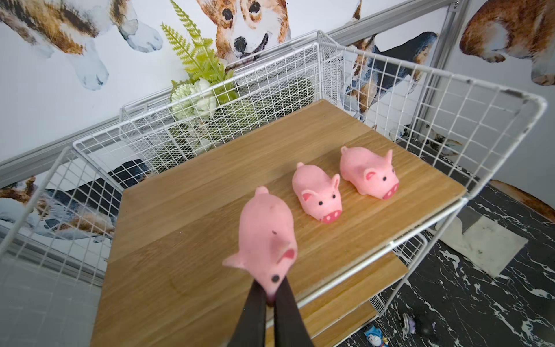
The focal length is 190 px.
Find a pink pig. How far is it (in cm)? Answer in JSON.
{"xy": [316, 188], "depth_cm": 14.4}
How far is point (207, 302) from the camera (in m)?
0.133
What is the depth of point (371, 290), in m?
0.253
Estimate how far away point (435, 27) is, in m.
0.535
